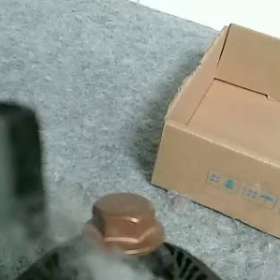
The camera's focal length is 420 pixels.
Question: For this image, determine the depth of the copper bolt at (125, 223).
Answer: 9.7 centimetres

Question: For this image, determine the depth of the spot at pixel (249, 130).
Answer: 32.9 centimetres

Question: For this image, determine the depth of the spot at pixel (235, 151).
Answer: 22.7 centimetres

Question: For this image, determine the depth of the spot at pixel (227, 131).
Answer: 32.3 centimetres

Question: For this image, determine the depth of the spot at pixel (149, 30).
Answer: 43.2 centimetres

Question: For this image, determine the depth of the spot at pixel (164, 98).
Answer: 34.9 centimetres

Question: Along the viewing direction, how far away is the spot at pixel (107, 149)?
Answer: 29.1 centimetres

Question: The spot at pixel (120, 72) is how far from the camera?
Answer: 36.6 centimetres

